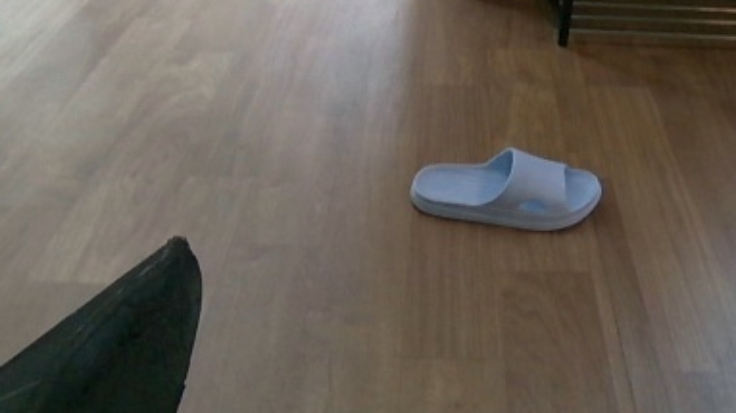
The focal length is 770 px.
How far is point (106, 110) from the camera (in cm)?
107.6
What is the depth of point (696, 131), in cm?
103.9
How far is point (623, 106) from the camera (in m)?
1.092
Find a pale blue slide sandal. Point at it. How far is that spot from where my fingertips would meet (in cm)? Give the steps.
Where the fingertips would meet: pixel (502, 266), depth ≈ 10.2 cm
Pale blue slide sandal: pixel (519, 191), depth ≈ 85.8 cm
Forward = object depth - fingertip depth = 85.8 - 10.2 = 75.6 cm
Right of the fingertips ≈ 8.5 cm
Down from the fingertips ≈ 7.5 cm
Distance = √(forward² + right² + down²) = √(75.6² + 8.5² + 7.5²) = 76.4 cm
